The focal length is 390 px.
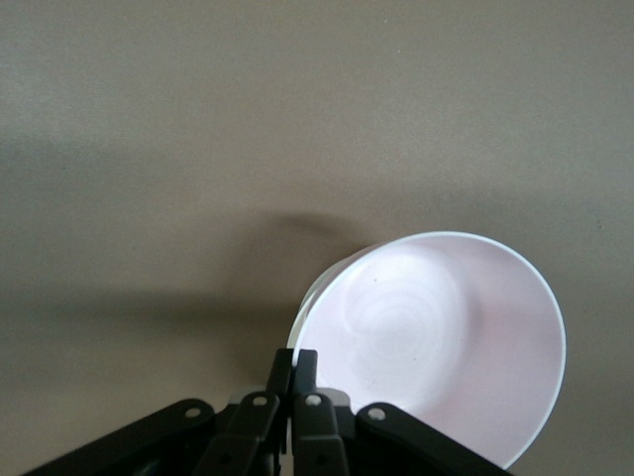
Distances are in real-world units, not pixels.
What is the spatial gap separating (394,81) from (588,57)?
0.414 ft

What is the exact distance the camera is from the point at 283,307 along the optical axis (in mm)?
232

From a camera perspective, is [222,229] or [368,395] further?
[222,229]

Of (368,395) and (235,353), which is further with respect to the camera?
(235,353)

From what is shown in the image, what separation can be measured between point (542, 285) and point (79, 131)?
0.753 feet

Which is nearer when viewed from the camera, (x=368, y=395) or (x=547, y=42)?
(x=368, y=395)

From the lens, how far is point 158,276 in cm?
21.6

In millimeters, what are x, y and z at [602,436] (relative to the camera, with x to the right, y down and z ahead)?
(216, 148, 291)

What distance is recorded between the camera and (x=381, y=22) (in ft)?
0.69

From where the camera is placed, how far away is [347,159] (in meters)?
0.22

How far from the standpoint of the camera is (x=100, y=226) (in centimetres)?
20.6

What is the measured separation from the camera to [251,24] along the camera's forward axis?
19.9cm

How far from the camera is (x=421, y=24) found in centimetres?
21.4

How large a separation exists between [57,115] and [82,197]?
0.04 metres

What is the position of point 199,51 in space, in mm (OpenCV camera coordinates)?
(-63, -99, 198)

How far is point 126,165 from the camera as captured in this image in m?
0.20

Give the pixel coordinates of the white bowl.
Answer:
[302,319]

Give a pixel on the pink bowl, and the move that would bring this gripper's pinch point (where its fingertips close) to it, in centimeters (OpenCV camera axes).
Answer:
[436,342], offset (6.8, -1.3, 2.5)

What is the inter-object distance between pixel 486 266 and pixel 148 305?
180mm
